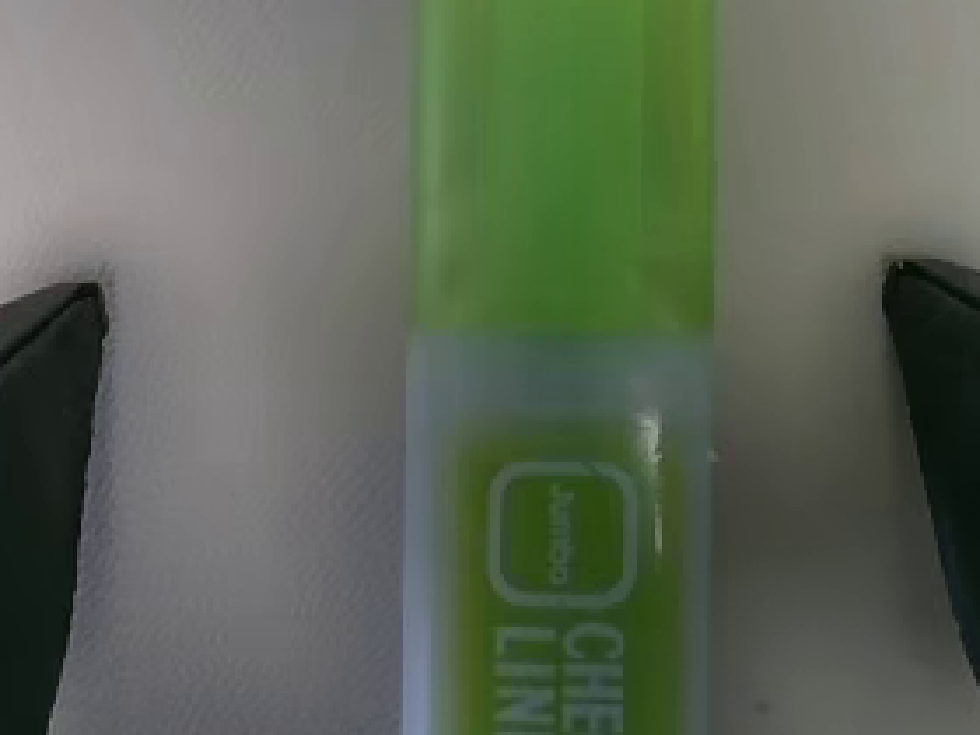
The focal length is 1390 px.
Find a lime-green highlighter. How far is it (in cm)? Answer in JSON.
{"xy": [558, 362], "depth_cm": 11.1}
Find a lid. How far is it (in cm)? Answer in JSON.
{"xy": [565, 36], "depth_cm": 11.3}
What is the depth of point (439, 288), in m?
0.113
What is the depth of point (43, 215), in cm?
12.2
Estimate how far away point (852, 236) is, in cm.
11.8
